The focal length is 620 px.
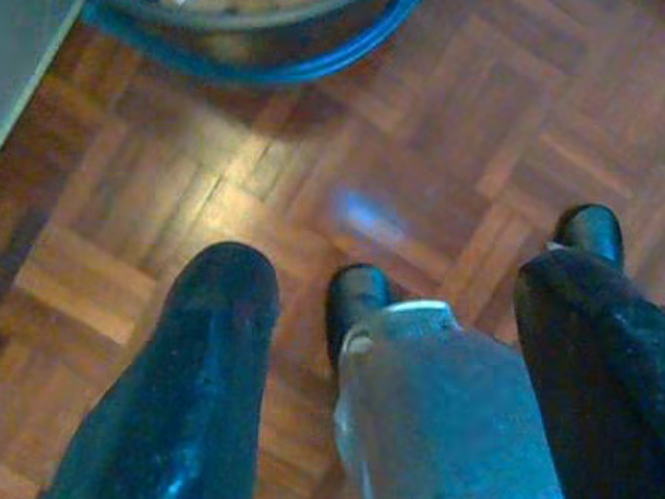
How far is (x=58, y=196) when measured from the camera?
0.628m

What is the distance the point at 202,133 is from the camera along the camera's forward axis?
24.73 inches

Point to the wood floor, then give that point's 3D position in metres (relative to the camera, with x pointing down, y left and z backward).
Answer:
(469, 124), at (-0.131, -0.144, -0.637)

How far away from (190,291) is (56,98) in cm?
61.3

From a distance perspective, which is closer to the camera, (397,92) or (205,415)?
(205,415)

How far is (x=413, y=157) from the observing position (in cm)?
64.1

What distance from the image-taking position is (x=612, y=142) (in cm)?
64.0

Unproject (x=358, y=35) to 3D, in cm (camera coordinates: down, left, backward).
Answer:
(-15.2, -1.8, -43.3)

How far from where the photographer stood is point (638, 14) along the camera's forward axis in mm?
630

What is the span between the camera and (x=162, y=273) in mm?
644

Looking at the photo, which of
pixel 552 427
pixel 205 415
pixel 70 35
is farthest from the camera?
pixel 70 35

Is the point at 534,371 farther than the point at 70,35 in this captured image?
No

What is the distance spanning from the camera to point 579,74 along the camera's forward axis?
24.93 inches

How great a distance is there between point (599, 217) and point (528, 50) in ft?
0.623

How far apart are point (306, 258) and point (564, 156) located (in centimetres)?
29.5

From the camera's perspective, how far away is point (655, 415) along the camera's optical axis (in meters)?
0.061

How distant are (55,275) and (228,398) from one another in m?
0.633

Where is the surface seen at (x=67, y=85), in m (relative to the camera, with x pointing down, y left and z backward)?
(-0.163, 0.264, -0.614)
